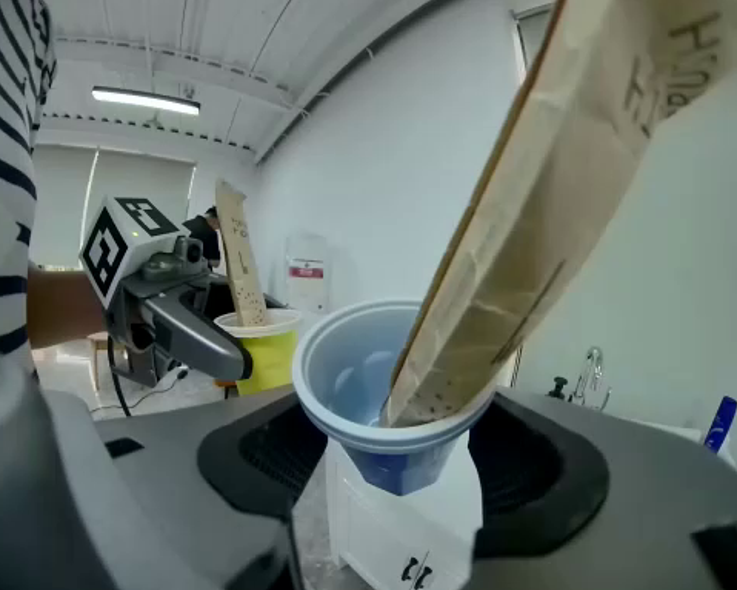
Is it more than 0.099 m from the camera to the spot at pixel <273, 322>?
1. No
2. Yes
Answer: 2. Yes
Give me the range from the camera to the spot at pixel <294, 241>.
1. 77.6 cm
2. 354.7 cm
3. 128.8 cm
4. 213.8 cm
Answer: 3. 128.8 cm
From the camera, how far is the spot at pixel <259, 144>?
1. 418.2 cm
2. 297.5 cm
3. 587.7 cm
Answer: 2. 297.5 cm
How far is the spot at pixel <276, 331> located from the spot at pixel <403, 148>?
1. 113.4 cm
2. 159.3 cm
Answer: 1. 113.4 cm
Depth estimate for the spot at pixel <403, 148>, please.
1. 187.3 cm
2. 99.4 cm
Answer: 2. 99.4 cm
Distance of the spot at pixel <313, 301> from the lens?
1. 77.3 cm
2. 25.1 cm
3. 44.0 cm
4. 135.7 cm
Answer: 4. 135.7 cm
